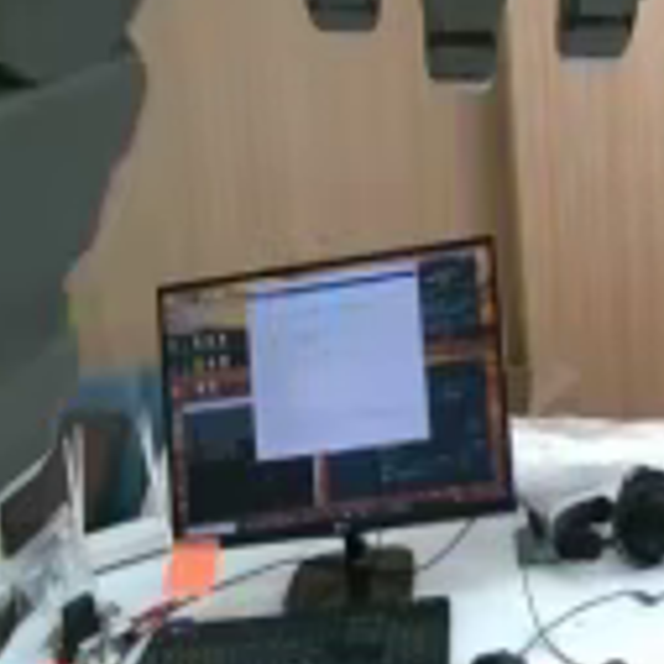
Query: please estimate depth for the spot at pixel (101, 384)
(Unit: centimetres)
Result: About 263.4 centimetres
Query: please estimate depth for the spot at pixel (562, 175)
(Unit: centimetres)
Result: About 243.1 centimetres
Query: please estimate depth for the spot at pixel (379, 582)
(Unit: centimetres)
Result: About 110.7 centimetres
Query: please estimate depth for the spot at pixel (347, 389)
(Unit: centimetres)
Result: About 111.7 centimetres
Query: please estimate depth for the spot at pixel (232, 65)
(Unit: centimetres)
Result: About 272.7 centimetres
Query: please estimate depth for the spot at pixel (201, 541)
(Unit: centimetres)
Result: About 115.6 centimetres
